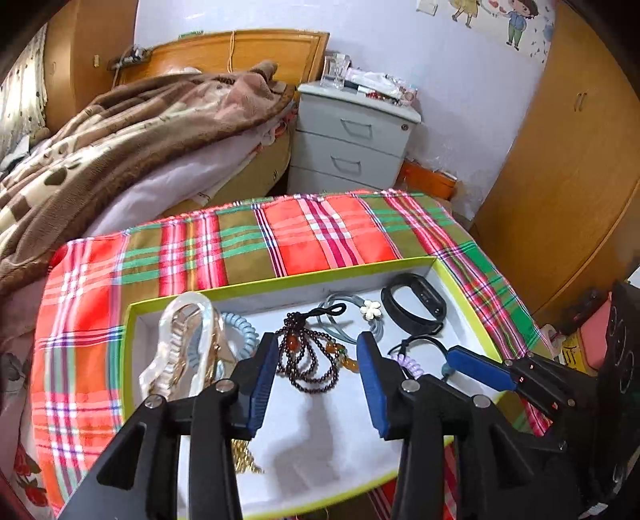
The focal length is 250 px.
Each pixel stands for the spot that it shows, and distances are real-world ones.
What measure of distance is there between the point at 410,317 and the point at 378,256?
0.274ft

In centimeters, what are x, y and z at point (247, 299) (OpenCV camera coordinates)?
(-5.2, 1.8, 18.0)

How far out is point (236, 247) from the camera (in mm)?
223

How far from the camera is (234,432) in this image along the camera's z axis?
0.209 ft

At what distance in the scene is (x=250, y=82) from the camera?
579 mm

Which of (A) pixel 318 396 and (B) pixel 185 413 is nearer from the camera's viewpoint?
(B) pixel 185 413

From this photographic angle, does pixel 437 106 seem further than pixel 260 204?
Yes

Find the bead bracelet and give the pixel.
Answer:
(310, 360)

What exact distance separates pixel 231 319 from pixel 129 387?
95mm

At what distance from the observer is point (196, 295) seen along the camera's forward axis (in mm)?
144

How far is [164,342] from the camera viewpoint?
0.123 meters

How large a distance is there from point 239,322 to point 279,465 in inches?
4.25

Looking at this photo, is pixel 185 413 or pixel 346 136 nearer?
pixel 185 413

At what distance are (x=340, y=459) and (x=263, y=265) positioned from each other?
168 millimetres

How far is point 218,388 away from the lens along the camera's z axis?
75 mm

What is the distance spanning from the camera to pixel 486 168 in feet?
3.283

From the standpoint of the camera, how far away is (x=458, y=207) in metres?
1.220

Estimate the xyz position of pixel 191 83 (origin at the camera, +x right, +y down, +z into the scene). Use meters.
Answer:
(-0.497, -0.763, 0.659)
